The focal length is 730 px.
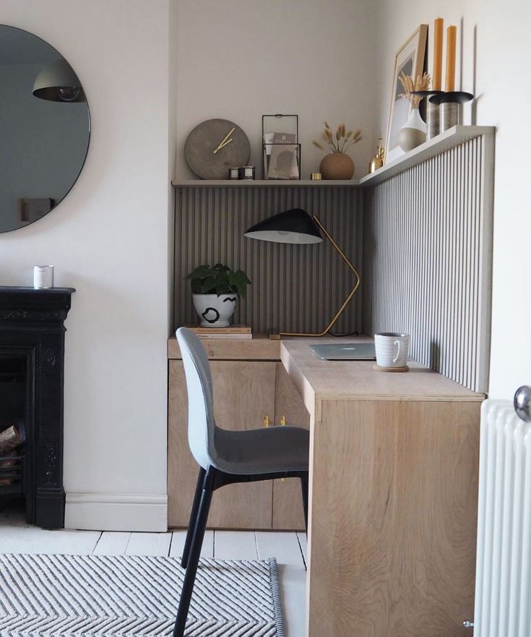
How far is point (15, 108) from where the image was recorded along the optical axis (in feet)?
10.0

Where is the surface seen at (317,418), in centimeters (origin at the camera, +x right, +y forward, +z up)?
(13, 187, -25)

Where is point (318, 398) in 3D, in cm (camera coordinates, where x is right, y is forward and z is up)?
(14, 188, -20)

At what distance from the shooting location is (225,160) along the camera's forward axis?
11.0ft

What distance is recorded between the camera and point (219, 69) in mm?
3400

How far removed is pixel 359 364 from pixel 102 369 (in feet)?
3.94

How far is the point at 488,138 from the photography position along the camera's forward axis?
191 centimetres

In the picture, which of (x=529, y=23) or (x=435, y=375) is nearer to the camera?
(x=529, y=23)

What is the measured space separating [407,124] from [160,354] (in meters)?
1.38

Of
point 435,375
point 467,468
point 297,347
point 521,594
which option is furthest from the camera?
point 297,347

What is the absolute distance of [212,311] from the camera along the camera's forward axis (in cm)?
315

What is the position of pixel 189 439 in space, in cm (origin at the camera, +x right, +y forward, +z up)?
(-25, 238, -39)

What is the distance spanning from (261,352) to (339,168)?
0.92m

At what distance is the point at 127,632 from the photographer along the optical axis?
2248 millimetres

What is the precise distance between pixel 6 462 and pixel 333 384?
1700 millimetres

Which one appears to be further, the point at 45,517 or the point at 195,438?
the point at 45,517

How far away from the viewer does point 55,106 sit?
3037 millimetres

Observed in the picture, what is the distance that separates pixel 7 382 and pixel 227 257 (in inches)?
44.5

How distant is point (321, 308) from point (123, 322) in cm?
94

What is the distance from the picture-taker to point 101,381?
3.07 meters

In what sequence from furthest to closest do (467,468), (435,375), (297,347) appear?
(297,347) → (435,375) → (467,468)

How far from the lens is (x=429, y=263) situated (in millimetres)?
2379
